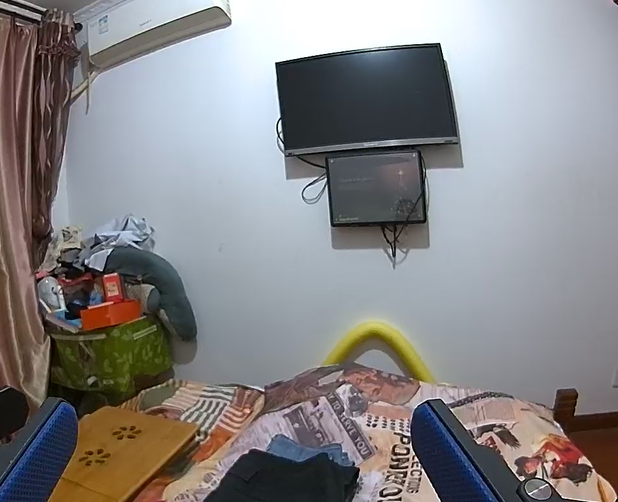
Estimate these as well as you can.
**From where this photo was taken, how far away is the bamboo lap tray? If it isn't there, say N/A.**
0.73 metres

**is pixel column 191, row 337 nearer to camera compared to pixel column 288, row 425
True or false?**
false

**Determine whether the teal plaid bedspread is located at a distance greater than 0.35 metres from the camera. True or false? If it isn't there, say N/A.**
N/A

